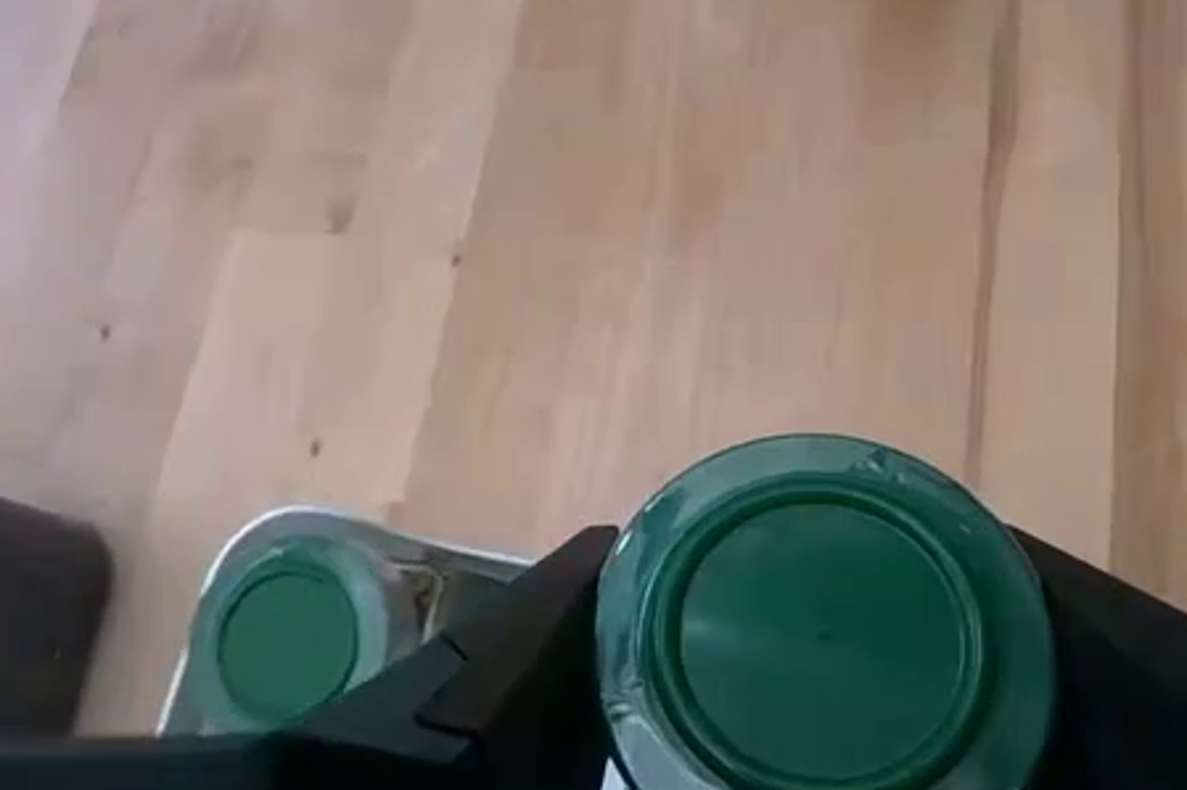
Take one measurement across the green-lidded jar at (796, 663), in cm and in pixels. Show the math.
Actual span ≈ 4.3 cm
Opposite edges: (598, 663), (1056, 663)
Span in pixels = 1056 − 598 = 458 px
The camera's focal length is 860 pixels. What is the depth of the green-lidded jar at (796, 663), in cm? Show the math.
Distance from the camera = focal length × actual span / span in pixels = 860 × 4.3 / 458 = 8.1 cm
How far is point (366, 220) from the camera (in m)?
0.325
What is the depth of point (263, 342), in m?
0.315
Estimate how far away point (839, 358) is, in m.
0.296
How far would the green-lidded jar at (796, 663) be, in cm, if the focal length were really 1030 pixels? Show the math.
Distance from the camera = focal length × actual span / span in pixels = 1030 × 4.3 / 458 = 9.7 cm
